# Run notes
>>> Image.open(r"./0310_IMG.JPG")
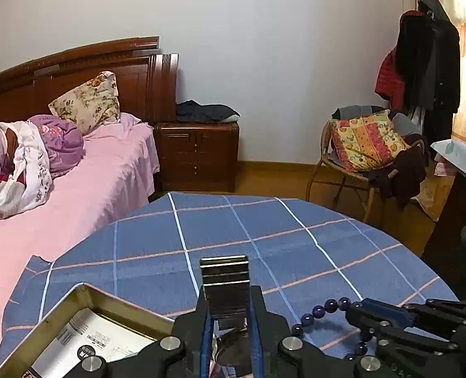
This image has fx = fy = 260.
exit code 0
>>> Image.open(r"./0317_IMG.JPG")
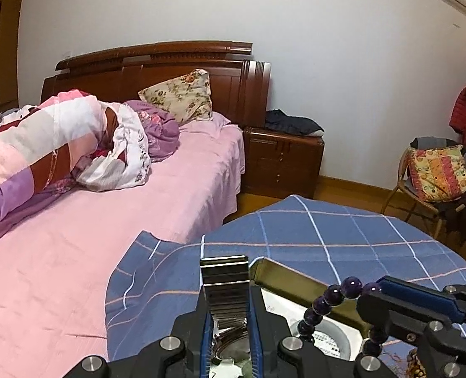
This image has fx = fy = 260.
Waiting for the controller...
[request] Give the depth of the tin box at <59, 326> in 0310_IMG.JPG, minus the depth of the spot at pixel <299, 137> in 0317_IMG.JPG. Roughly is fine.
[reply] -149 centimetres
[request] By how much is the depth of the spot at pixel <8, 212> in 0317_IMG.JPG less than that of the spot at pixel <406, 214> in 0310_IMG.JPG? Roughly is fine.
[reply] 123 centimetres
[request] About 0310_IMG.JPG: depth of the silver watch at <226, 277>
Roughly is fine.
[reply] approximately 10 centimetres
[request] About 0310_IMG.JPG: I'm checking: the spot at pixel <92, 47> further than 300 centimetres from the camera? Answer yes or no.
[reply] no
